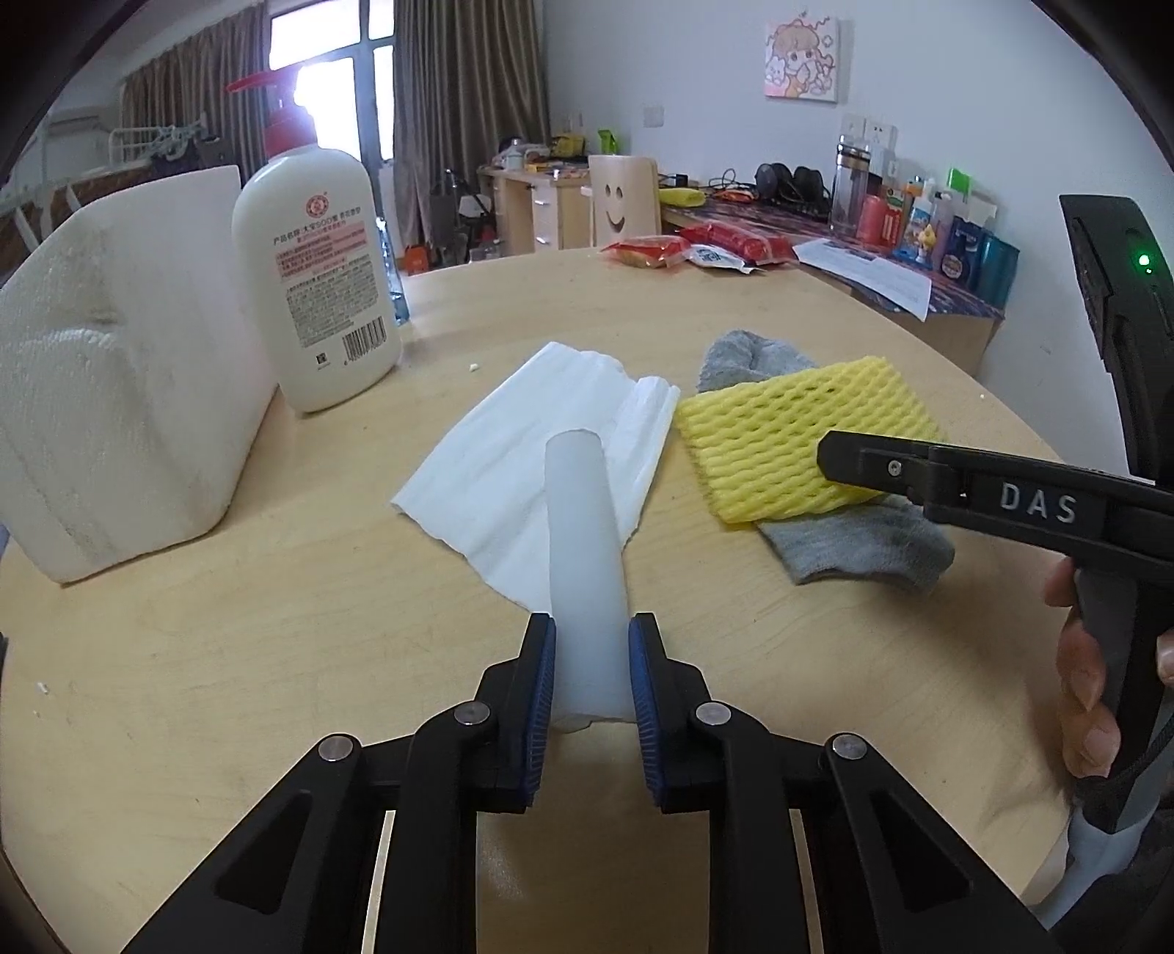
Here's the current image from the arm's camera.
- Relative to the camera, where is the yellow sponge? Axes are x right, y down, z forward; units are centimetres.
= (6.0, -2.7, 16.0)
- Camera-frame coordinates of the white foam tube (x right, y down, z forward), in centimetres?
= (0.0, 2.5, 13.0)
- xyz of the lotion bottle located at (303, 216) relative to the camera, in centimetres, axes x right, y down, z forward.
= (-13.3, -13.7, 14.5)
